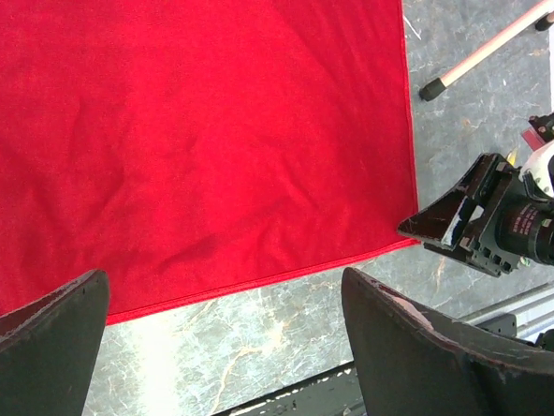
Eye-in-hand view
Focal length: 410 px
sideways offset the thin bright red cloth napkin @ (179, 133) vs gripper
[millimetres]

Best guess: 38 millimetres to the left.

